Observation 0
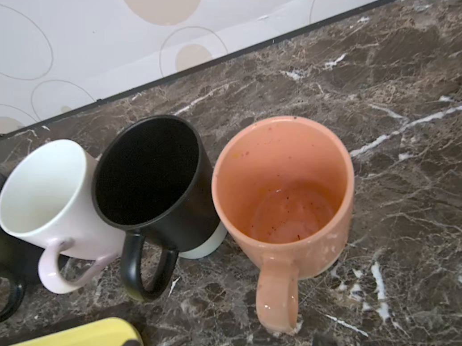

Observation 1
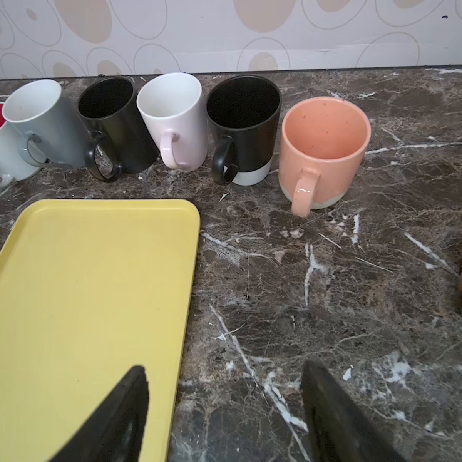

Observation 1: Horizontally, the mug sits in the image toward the right.
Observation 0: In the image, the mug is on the left.
